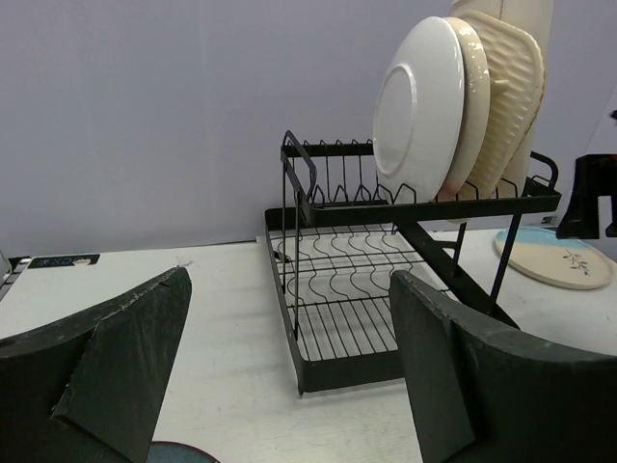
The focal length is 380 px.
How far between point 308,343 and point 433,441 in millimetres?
430

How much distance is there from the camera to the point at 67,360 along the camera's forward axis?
7.4cm

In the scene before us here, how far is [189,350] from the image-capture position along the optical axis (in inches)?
19.89

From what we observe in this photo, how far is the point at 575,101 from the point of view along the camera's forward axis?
76.9 centimetres

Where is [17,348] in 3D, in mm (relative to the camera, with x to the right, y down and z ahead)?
(-53, 21, 70)

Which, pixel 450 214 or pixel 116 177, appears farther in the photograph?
pixel 116 177

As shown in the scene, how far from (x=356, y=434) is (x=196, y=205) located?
1.604ft

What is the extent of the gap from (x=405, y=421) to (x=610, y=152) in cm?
75.2

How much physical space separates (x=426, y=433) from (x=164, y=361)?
3.28 inches

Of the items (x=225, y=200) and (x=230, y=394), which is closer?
(x=230, y=394)

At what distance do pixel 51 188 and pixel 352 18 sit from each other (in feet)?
1.913

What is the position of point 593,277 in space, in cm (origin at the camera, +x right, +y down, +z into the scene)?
(53.3, 7.7, 68.3)

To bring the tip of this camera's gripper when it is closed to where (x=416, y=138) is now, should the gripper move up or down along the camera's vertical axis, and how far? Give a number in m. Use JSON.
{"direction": "up", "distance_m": 0.107}

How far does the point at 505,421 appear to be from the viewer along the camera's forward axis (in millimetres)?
64

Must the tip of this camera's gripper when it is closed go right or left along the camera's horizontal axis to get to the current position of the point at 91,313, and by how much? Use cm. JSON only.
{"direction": "left", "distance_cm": 4.9}

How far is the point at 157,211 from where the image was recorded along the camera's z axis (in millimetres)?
710

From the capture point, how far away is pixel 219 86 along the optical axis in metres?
0.626

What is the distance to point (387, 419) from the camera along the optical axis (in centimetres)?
43.1

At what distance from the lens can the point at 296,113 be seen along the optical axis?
67.5 centimetres

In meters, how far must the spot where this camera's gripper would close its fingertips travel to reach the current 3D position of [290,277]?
0.495

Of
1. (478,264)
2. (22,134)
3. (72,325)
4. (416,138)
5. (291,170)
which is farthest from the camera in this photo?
(478,264)

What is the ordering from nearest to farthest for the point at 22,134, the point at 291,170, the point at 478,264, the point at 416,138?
the point at 416,138
the point at 291,170
the point at 22,134
the point at 478,264

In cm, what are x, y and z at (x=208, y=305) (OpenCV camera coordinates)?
(-14.3, 10.8, 58.4)

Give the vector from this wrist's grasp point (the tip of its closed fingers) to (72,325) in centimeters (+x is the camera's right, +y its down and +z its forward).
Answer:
(-4.8, 0.4, -6.2)

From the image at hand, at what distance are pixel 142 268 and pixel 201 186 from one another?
18.2cm

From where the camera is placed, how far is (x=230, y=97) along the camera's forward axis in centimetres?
64.0

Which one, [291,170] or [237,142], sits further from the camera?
[237,142]
